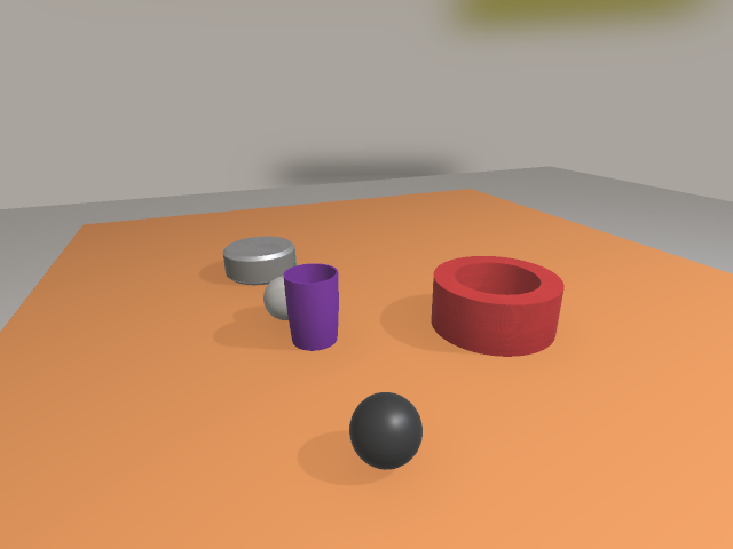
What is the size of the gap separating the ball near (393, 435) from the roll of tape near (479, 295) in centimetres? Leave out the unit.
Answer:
12.0
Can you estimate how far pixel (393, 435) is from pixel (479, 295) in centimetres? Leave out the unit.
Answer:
16.6
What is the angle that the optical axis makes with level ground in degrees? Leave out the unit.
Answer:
22
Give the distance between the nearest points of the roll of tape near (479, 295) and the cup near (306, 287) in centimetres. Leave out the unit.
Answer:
8.7
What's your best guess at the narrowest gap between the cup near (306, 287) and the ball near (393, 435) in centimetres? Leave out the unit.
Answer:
10.9
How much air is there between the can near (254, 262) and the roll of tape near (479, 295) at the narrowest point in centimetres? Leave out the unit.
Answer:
18.3
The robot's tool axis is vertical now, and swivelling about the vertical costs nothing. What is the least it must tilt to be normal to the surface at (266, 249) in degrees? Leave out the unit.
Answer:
1
